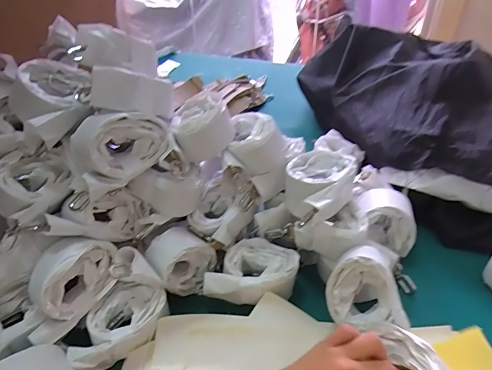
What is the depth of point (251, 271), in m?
0.444
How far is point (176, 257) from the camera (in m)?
0.435
